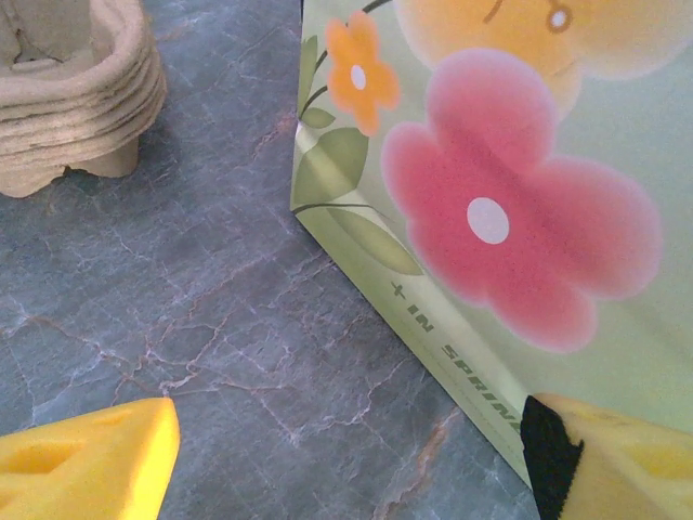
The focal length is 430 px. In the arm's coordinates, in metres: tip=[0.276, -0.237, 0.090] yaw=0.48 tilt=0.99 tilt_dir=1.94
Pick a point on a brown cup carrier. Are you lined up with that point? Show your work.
Brown cup carrier: pixel (82, 81)
Where the gripper would land, going straight down: (315, 455)
Offset right in the picture: about -0.088 m
Offset up in the picture: about 0.108 m
Picture right, in the arm's axes = (cos(yaw), sin(yaw)) = (cos(0.48), sin(0.48)) = (0.887, 0.462)
Picture up, in the arm's axes = (-sin(yaw), cos(yaw)) = (-0.462, 0.887)
Move = offset right * picture right + offset up * picture up = -0.088 * (0.887, 0.462) + 0.108 * (-0.462, 0.887) = (-0.128, 0.055) m
New position = tip + move = (0.276, -0.237) + (-0.128, 0.055) = (0.148, -0.182) m
Length of the move = sqrt((-0.128)^2 + 0.055^2) = 0.139 m
Lined up (within 0.02 m)? 0.139 >= 0.02, so no
